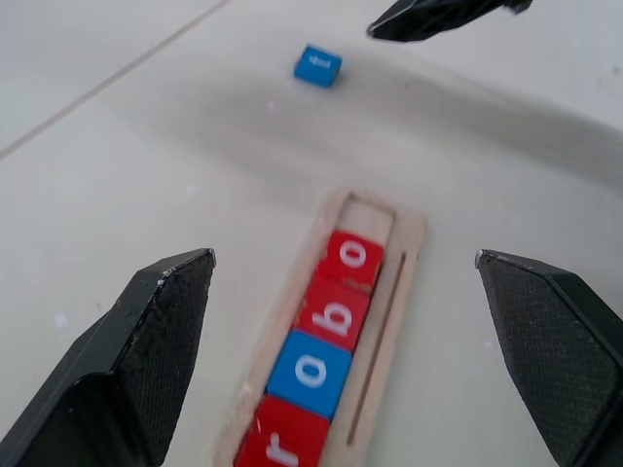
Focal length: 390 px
**Question:** Is the breadth of the loose blue letter block at pixel x=318, y=65 smaller than 4 cm? (Y/N)
**Answer:** Y

**Question:** I want to know how far the loose blue letter block at pixel x=318, y=65 is from the camera. I need it in centimeters. Leave out the unit.
**Answer:** 27.4

